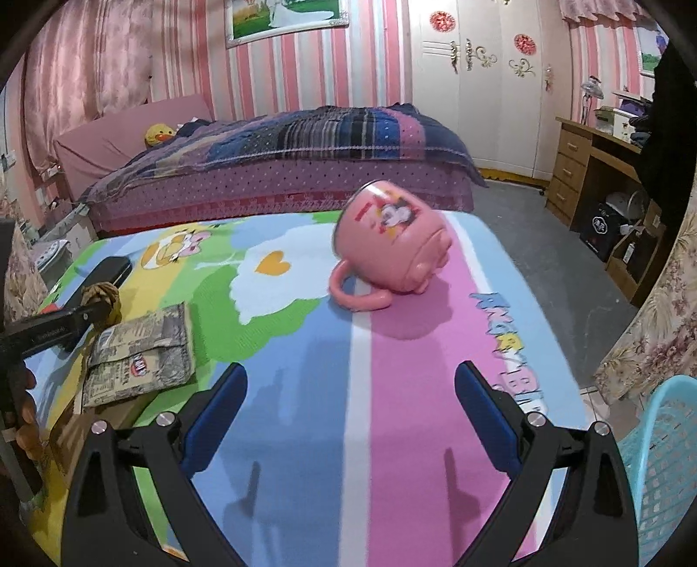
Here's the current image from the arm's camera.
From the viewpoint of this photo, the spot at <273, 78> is 7.0 ft away.
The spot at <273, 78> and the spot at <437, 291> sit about 10.0 ft from each other.
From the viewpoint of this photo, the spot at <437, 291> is 0.7 ft away.
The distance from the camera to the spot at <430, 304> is 0.7 ft.
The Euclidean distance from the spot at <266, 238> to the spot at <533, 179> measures 8.7 ft.
